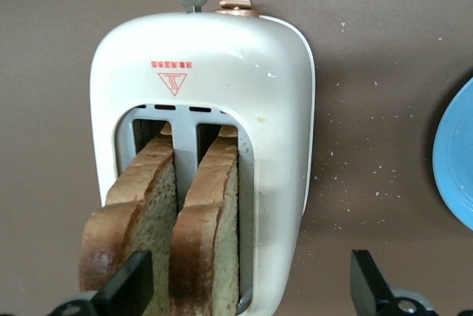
the 3d offset from hand to the white toaster at x=201, y=82 in hand frame
Don't use digits.
left thirty millimetres, up eighty-six millimetres and forward twenty-nine millimetres
